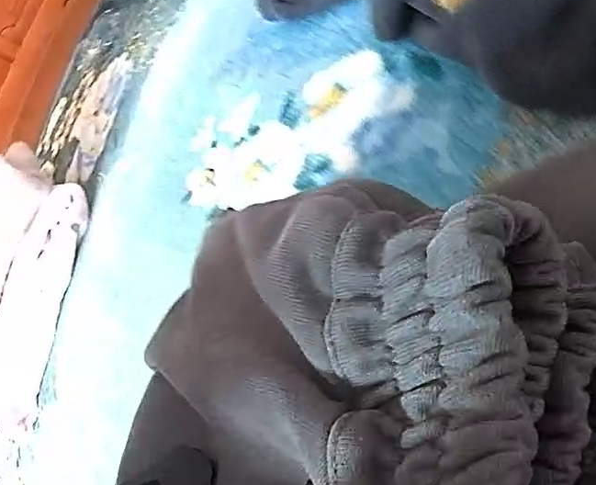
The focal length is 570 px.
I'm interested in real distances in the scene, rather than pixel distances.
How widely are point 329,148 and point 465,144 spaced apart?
0.305 feet

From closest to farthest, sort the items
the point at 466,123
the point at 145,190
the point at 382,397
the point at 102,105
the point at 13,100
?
the point at 382,397
the point at 466,123
the point at 145,190
the point at 102,105
the point at 13,100

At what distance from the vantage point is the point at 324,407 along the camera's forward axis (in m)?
0.109

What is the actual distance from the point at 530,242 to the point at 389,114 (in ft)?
0.658

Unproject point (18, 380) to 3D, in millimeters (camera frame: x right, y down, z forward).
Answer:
(-340, 140, 599)

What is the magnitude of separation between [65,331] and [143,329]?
21.6 centimetres

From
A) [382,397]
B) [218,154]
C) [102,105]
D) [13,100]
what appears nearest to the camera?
[382,397]

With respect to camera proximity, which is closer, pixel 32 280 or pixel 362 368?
pixel 362 368

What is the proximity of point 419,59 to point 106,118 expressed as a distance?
50.2 centimetres

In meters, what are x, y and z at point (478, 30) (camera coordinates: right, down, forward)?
(0.056, -0.073, 0.175)

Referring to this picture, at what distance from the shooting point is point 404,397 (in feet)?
0.311

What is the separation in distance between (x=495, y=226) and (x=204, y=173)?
1.163 feet

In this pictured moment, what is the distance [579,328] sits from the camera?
91 mm

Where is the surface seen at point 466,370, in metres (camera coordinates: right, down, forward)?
(0.027, 0.020, 0.086)

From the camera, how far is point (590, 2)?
15.1 cm

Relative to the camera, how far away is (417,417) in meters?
0.091

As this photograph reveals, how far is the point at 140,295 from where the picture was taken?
1.522ft

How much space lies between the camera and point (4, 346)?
0.593m

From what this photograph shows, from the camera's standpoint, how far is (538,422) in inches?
3.38

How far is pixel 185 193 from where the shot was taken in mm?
441

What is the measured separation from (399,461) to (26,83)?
112.3cm

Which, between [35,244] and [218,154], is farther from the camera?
[35,244]
